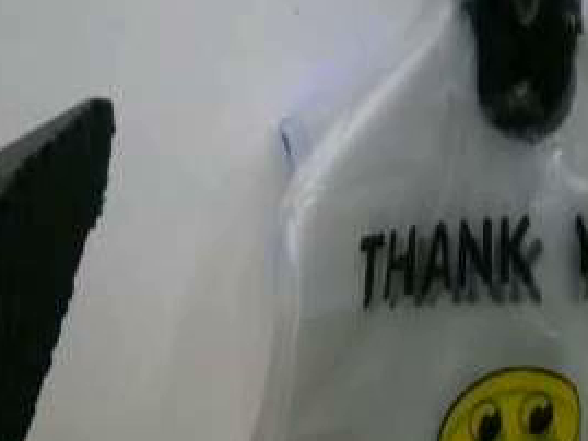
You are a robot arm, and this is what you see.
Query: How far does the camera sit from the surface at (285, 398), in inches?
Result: Around 13.7in
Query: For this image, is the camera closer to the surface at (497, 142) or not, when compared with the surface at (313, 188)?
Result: No
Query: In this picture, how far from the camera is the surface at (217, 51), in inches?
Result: Around 15.6in
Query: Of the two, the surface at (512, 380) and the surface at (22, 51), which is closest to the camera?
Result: The surface at (22, 51)
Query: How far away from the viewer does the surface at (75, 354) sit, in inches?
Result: Around 15.8in
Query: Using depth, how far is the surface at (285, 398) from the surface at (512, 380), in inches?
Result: Around 6.2in
